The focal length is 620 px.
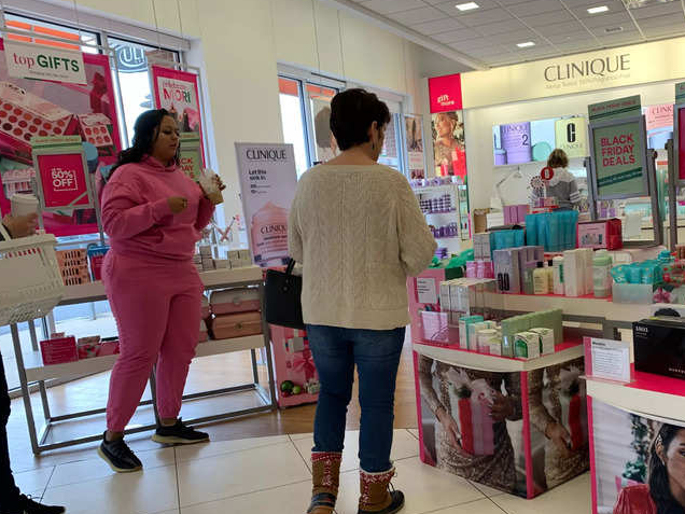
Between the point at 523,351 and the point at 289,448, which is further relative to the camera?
the point at 289,448

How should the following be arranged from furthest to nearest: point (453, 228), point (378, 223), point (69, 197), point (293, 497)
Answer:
point (453, 228) > point (69, 197) > point (293, 497) > point (378, 223)

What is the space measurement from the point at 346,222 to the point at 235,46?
5544 mm

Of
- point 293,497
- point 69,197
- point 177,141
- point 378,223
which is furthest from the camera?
point 69,197

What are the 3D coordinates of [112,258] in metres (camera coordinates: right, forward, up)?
(-1.15, 3.10, -0.01)

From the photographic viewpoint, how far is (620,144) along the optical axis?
10.9ft

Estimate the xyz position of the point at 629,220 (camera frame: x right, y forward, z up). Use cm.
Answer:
(305, 649, 39)

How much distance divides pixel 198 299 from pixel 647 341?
225 centimetres

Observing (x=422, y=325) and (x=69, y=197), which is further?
(x=69, y=197)

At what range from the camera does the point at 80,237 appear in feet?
18.6

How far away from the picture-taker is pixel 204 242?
5.36m

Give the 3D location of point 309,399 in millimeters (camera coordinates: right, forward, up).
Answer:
(-215, 4021, -931)

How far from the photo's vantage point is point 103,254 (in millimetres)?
3753

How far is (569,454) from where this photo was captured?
2.58 meters

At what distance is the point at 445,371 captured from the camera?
2660 millimetres

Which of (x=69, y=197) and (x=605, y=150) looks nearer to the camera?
(x=605, y=150)

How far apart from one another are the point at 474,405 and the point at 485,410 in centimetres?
5

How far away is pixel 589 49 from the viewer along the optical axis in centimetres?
1034

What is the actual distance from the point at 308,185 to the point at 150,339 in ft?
4.61

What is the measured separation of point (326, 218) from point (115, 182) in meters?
1.33

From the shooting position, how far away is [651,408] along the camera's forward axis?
6.16 feet

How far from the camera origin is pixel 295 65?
8232 millimetres

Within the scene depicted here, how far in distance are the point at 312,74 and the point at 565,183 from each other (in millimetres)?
4070
